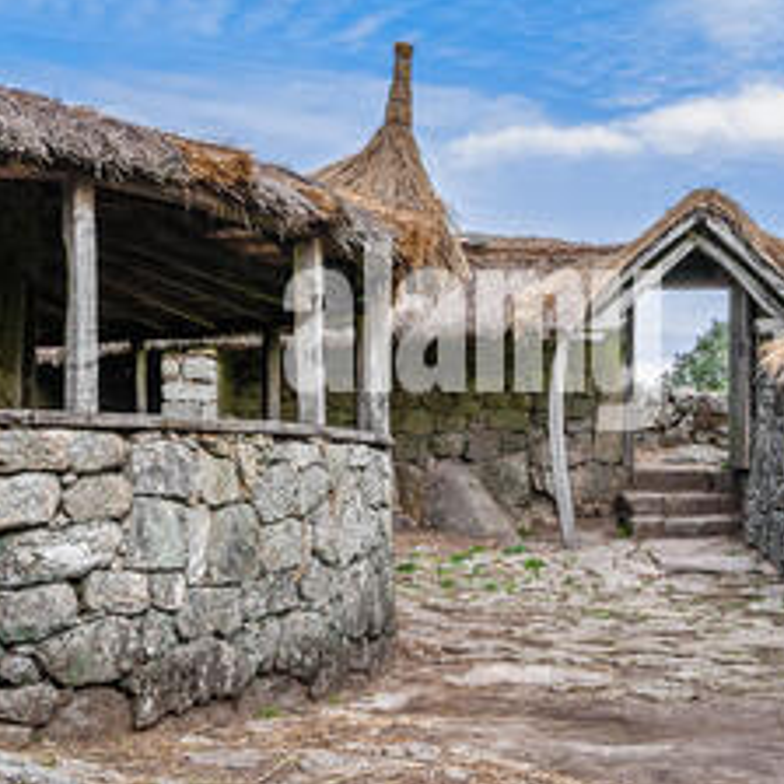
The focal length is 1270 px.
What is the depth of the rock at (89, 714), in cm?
494.9
